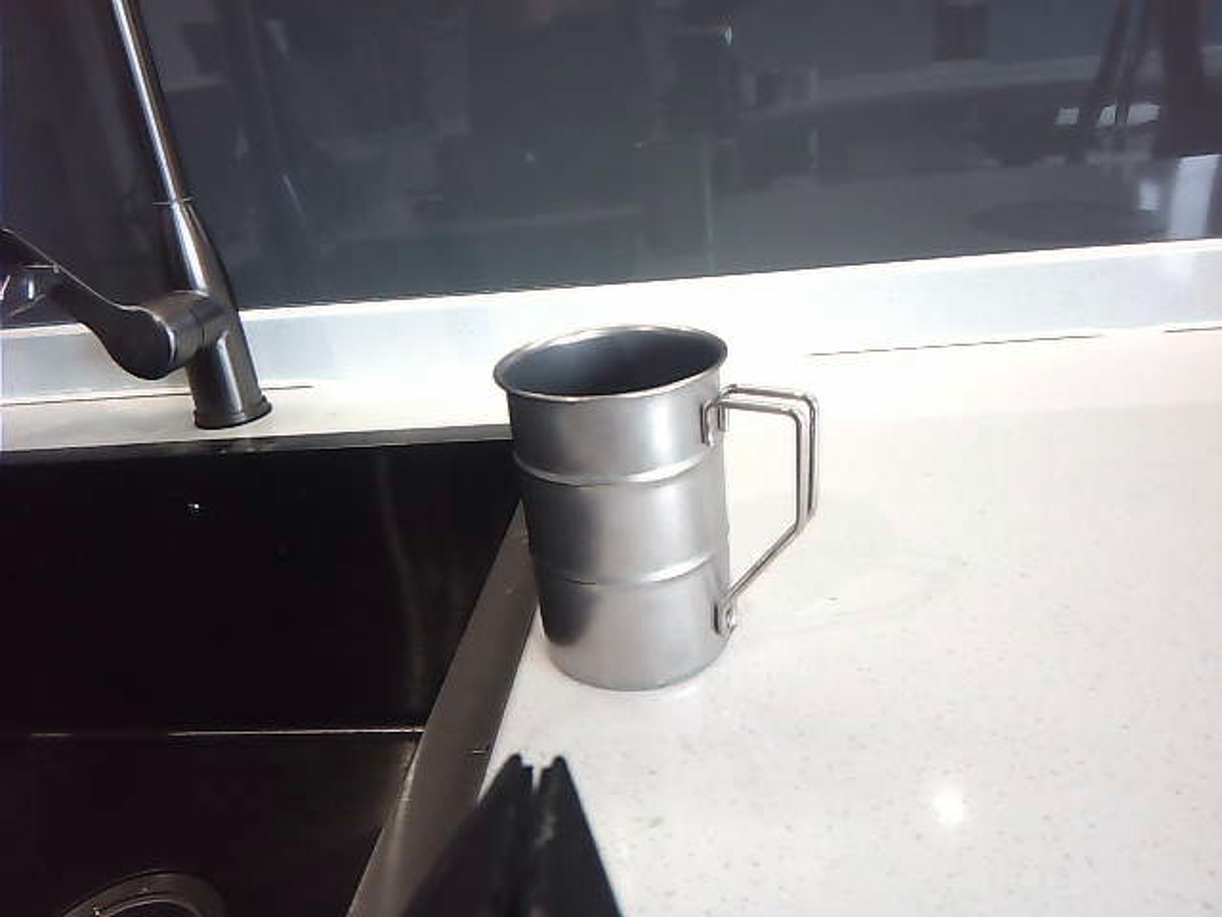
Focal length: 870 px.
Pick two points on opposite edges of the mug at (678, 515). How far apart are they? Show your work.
Real size ≈ 11.9 cm
Edge pixels: (641, 326), (708, 663)
Size in pixels = √((708 − 641)² + (663 − 326)²) = 344 px
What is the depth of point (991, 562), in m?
0.344
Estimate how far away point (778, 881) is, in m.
0.220
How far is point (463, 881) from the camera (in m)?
0.078
